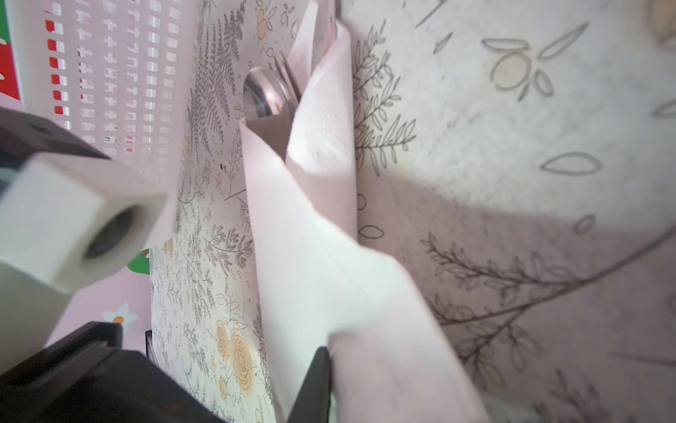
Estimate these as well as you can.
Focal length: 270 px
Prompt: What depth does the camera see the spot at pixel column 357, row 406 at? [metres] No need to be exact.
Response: Approximately 0.08 m.

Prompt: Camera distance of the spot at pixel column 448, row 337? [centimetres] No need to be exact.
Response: I'd estimate 7 cm.

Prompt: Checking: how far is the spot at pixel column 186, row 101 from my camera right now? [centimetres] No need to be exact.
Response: Estimated at 27 cm.

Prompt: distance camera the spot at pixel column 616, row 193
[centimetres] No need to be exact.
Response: Roughly 5 cm.

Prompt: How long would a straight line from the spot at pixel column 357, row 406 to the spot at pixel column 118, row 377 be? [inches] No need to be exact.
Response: Close to 4 in.

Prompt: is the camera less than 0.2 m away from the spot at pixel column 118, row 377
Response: Yes.

